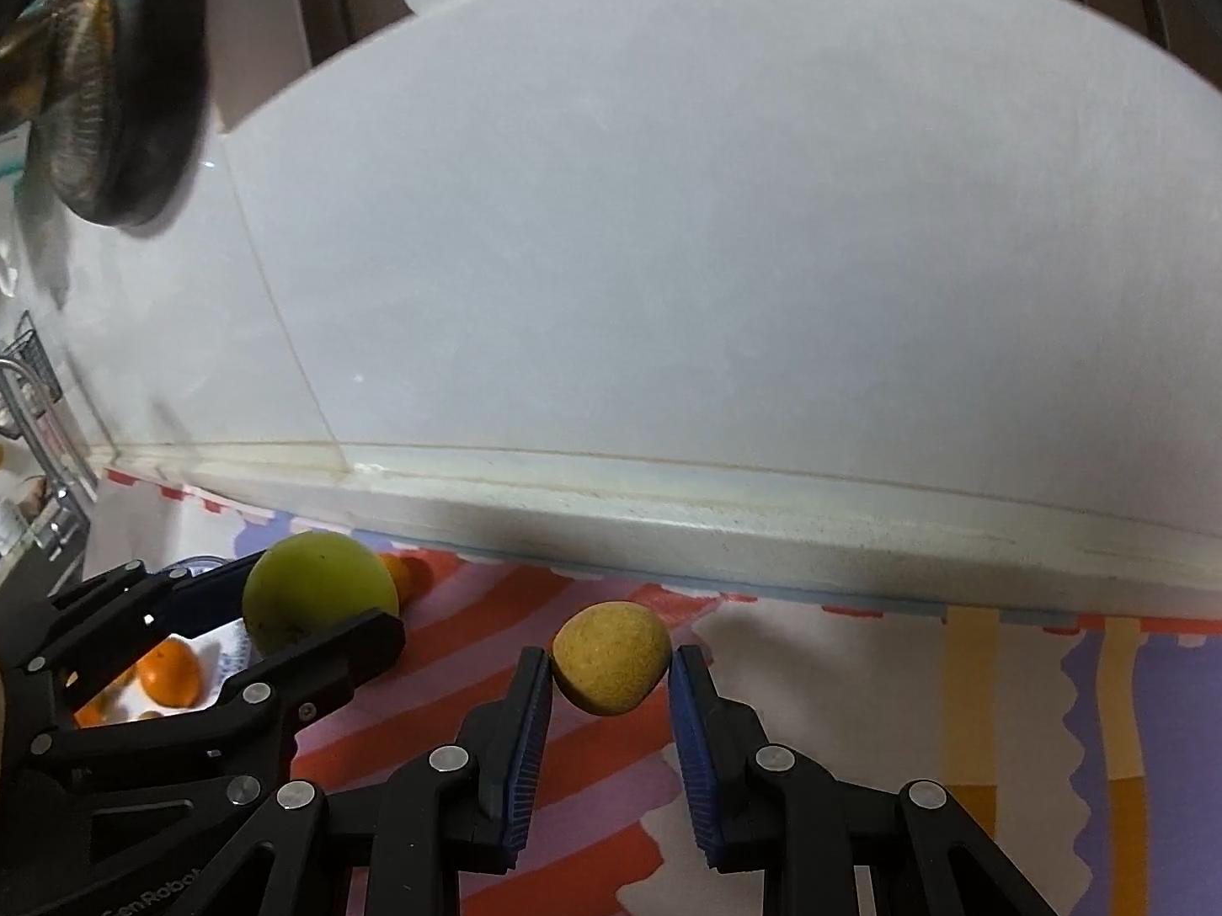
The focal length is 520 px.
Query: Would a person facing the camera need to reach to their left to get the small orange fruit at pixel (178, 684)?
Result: no
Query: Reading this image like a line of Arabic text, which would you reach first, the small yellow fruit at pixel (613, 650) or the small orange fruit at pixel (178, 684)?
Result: the small yellow fruit
